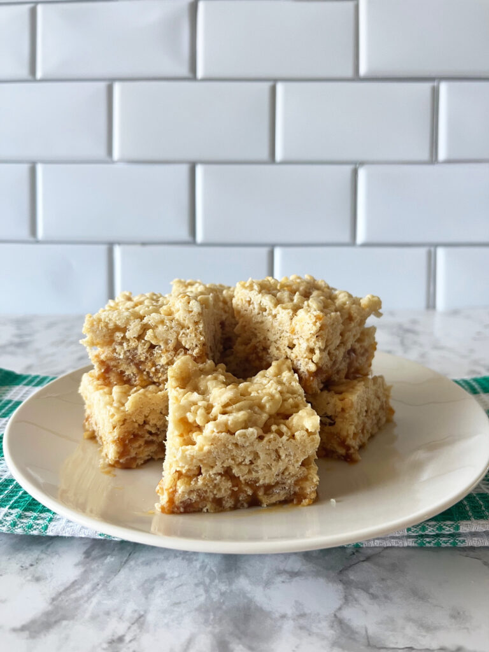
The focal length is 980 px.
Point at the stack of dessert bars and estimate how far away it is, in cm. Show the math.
Pixel: (234, 388)
Endpoints: (83, 396), (382, 377)
Apparent span = √((382 − 83)² + (396 − 377)²) = 300 px
True span ≈ 16.0 cm
Distance = focal length × true span / apparent span = 980 × 16.0 / 300 = 52.3 cm
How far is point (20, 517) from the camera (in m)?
0.478
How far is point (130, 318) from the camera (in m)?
0.530
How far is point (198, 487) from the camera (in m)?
0.467
